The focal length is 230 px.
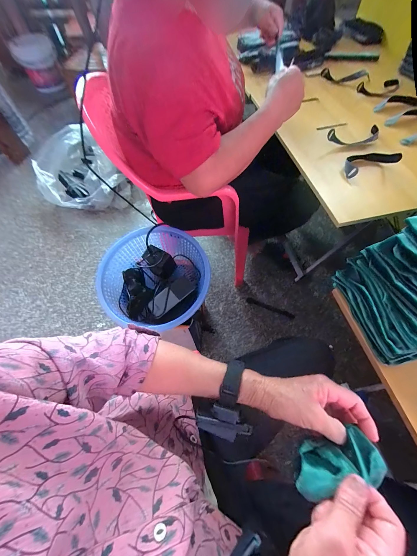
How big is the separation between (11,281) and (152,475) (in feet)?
3.762

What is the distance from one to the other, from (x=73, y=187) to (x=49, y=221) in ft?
0.710

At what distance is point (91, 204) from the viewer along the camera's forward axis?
1.177 meters

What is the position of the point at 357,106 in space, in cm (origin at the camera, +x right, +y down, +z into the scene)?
(43.7, -50.3, 67.1)

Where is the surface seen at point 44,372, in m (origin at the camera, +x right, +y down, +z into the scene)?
(-0.160, 0.092, 0.223)

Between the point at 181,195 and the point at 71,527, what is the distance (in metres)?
0.586

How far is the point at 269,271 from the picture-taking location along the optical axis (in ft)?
3.393

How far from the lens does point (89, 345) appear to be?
0.948 feet

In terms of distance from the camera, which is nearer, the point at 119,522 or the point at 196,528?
the point at 119,522

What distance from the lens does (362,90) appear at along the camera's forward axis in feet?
2.297

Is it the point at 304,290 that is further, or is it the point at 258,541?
the point at 304,290

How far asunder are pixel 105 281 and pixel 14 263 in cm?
80.9

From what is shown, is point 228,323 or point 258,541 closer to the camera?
point 258,541

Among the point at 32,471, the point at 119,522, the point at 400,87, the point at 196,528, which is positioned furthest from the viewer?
the point at 400,87

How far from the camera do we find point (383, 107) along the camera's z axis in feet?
2.163

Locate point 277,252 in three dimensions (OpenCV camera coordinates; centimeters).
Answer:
(31.9, -11.9, 106.5)

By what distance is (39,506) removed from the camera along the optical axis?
173 mm

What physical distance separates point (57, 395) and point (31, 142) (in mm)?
1939

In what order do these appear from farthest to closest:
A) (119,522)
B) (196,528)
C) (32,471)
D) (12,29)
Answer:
(12,29)
(196,528)
(119,522)
(32,471)

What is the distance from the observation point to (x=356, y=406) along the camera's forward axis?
288 millimetres

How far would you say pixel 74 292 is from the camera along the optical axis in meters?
1.003

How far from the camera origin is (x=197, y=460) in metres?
0.345

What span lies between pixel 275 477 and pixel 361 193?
2.000ft
